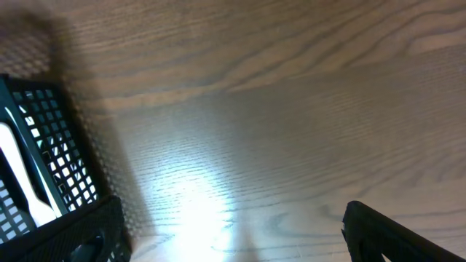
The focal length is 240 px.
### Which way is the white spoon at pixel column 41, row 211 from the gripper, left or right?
Left.

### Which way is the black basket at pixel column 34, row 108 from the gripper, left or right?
Left.

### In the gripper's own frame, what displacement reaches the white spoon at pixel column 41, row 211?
Left 9.9 in; down 6.1 in; forward 6.4 in.

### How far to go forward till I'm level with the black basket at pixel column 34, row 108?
5.9 in.

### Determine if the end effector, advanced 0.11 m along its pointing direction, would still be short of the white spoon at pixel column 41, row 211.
Yes.

